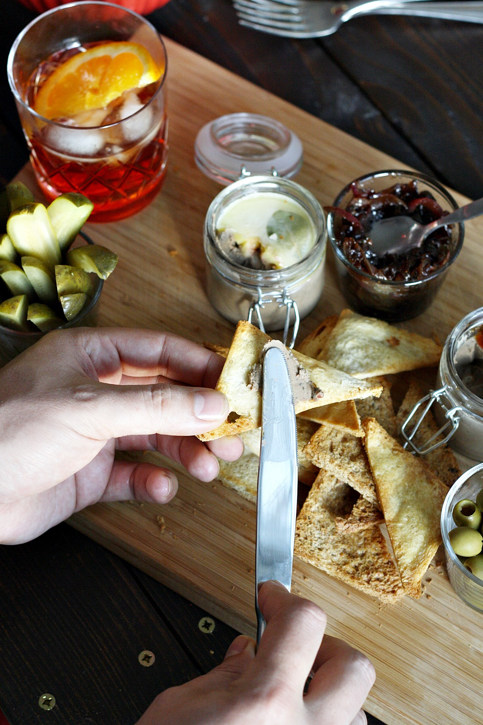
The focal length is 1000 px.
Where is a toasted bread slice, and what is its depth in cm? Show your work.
Pixel: (253, 395)
Edge pixels: (217, 385), (379, 385)
Size in pixels = 379 - 217 = 162 px
True size ≈ 8.1 cm
Depth = focal length × true size / size in pixels = 1000 × 8.1 / 162 = 50.0 cm
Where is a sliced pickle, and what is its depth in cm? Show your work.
Pixel: (34, 234)
Edge pixels: (16, 209), (54, 265)
Size in pixels = √((54 - 16)² + (265 - 209)²) = 68 px
True size ≈ 3.4 cm
Depth = focal length × true size / size in pixels = 1000 × 3.4 / 68 = 50.0 cm
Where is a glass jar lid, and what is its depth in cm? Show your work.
Pixel: (247, 148)
Edge pixels: (195, 147), (302, 148)
Size in pixels = √((302 - 195)² + (148 - 147)²) = 107 px
True size ≈ 6.8 cm
Depth = focal length × true size / size in pixels = 1000 × 6.8 / 107 = 63.6 cm
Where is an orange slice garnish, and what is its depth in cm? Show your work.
Pixel: (95, 79)
Edge pixels: (33, 106), (150, 56)
Size in pixels = √((150 - 33)² + (106 - 56)²) = 127 px
True size ≈ 7.3 cm
Depth = focal length × true size / size in pixels = 1000 × 7.3 / 127 = 57.5 cm
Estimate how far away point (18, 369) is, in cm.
47.1
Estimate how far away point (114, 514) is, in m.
0.536
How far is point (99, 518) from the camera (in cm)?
53.3
